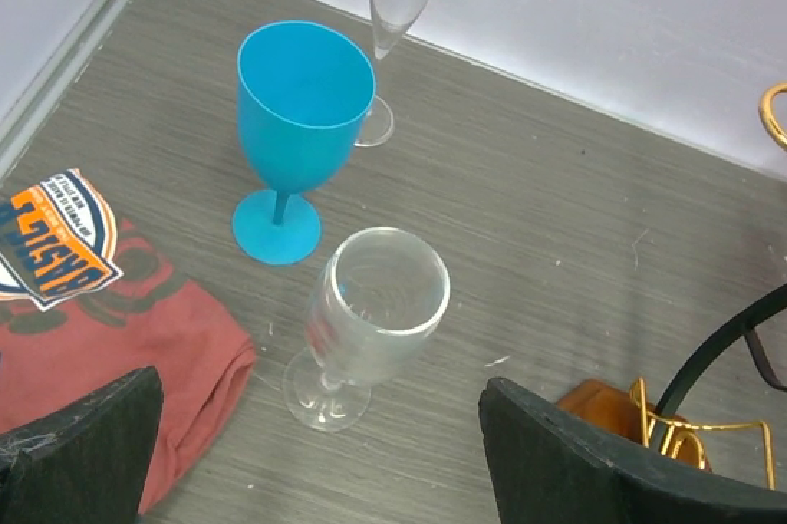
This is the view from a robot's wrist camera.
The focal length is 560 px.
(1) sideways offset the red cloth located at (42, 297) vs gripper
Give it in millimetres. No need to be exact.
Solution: Left by 188 mm.
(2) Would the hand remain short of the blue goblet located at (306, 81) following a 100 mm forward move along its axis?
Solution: Yep.
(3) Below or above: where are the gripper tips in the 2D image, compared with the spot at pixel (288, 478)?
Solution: Above.
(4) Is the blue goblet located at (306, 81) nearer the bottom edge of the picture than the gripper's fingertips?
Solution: Nope.
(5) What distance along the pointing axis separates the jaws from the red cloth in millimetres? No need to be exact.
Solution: 166 mm.
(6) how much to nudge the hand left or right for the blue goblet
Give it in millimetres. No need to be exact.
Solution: Left by 13 mm.
